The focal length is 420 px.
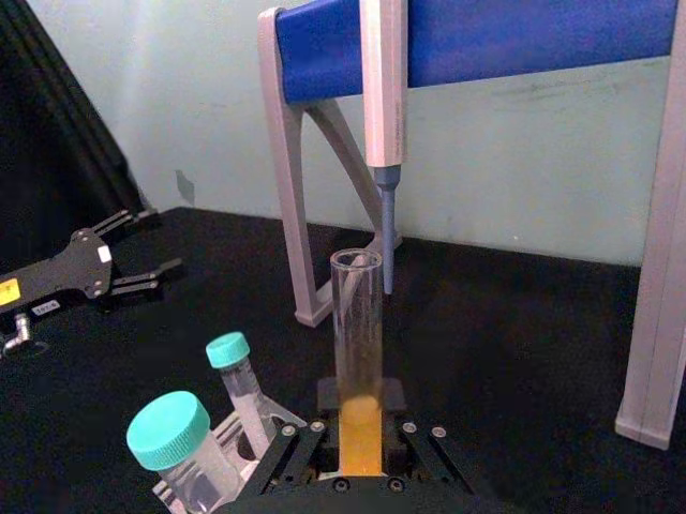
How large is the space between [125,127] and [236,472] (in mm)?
807

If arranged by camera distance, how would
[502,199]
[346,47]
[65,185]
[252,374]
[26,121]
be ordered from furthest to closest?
[65,185] > [26,121] > [502,199] > [346,47] > [252,374]

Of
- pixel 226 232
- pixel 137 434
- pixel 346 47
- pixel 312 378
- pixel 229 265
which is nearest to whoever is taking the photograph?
pixel 137 434

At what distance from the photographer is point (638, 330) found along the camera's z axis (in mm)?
224

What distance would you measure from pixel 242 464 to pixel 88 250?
245 millimetres

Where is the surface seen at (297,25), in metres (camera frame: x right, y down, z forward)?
(-0.032, -0.175, 0.316)

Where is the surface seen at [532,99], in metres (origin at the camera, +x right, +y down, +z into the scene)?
(0.160, -0.132, 0.349)

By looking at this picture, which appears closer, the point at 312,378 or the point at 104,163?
the point at 312,378

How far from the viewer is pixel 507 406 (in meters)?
0.29

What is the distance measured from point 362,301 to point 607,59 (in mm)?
174

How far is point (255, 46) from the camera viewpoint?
0.51m

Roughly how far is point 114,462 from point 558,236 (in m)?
0.44

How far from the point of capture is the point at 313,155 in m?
0.55

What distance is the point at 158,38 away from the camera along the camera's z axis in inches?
24.08

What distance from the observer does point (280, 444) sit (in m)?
0.13

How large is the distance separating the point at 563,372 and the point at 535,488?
9.1cm

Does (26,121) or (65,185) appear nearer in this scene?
(26,121)

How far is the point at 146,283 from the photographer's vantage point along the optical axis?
34.5cm

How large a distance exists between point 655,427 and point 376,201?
1.031 feet

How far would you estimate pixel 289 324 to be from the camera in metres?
0.43

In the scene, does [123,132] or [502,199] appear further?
[123,132]

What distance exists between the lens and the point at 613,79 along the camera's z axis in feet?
1.01

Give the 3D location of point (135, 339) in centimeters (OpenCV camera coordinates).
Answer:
(-23.4, 9.5, 47.9)
